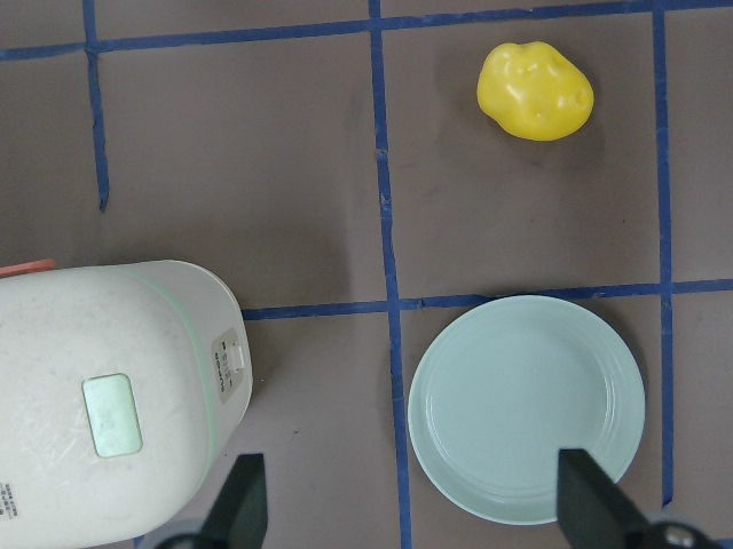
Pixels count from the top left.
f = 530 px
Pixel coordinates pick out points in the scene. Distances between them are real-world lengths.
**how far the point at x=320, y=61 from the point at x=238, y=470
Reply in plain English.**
The vector from the point at x=320, y=61 to the point at x=238, y=470 has a length of 0.392 m.

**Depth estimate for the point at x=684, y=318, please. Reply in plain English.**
The point at x=684, y=318 appears at a camera distance of 0.468 m.

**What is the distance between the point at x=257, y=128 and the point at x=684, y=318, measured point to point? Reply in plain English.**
The actual distance between the point at x=257, y=128 and the point at x=684, y=318 is close to 0.411 m.

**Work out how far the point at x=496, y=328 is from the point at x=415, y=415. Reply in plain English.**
As the crow flies, the point at x=496, y=328 to the point at x=415, y=415 is 0.104 m.

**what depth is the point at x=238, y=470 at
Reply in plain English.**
The point at x=238, y=470 has a depth from the camera of 0.138 m.

